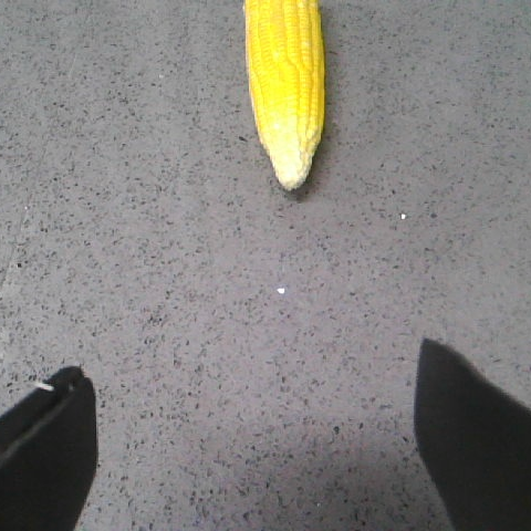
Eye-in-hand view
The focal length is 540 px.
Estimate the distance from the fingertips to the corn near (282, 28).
28.0 cm.
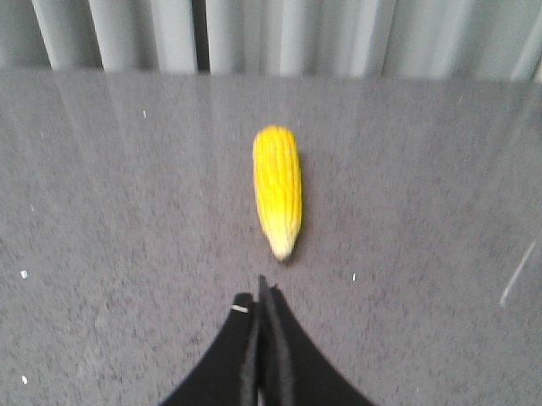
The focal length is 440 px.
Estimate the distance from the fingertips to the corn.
35.3 cm.
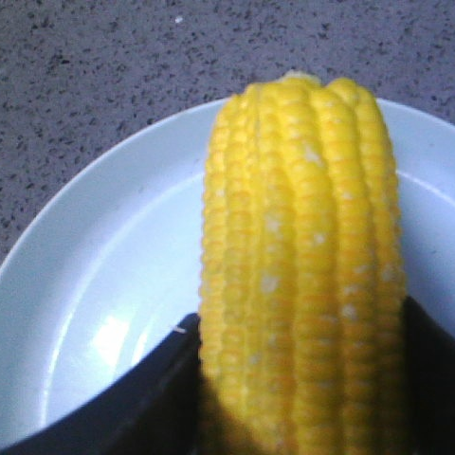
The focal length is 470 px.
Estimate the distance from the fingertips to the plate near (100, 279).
7.5 cm.
